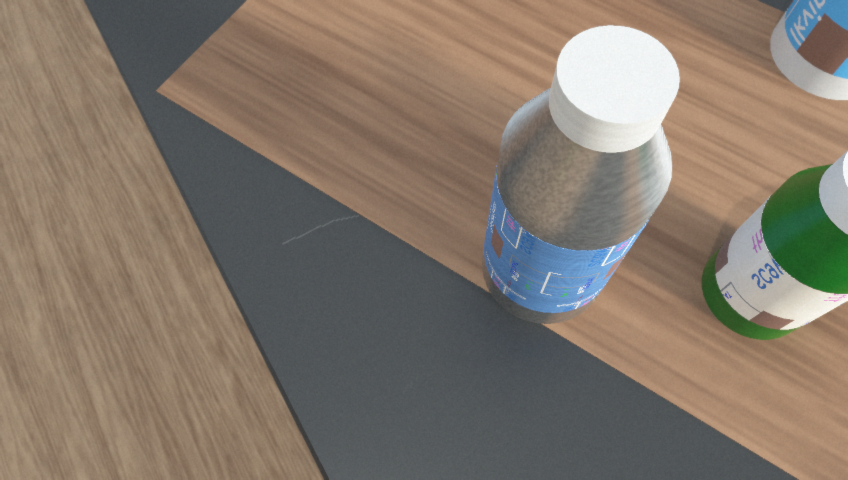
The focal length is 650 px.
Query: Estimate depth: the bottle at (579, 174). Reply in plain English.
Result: Around 17.5 cm.
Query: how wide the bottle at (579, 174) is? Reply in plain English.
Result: Roughly 5.0 cm.
